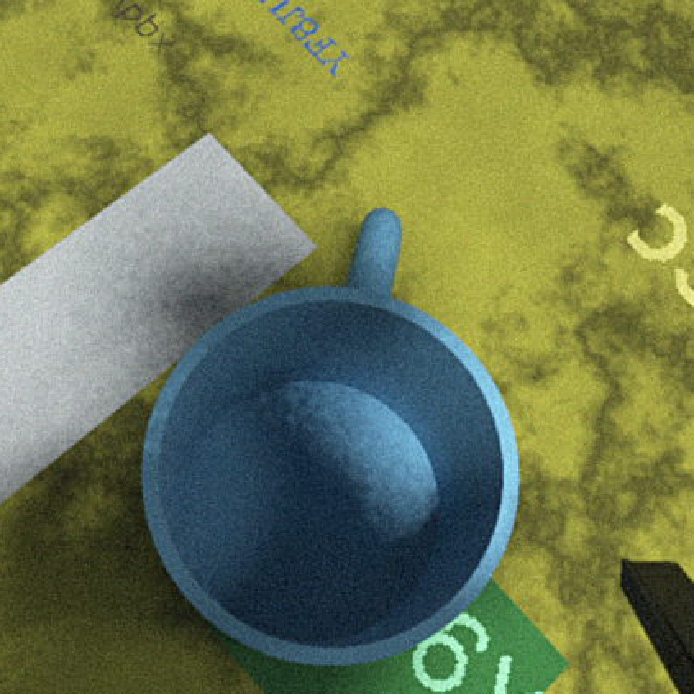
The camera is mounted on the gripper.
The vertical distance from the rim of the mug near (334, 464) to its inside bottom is 7.1 cm.
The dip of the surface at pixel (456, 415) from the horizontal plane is 90 deg.
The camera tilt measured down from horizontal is 73 deg.
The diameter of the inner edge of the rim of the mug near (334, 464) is 7.0 cm.
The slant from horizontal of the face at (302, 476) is 0 deg.
